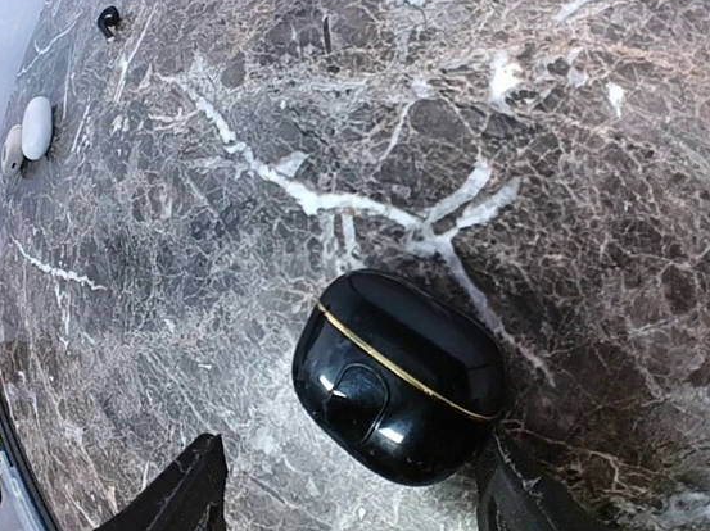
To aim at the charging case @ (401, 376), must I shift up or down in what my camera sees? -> up
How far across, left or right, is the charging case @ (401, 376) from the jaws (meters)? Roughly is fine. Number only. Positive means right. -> +0.01
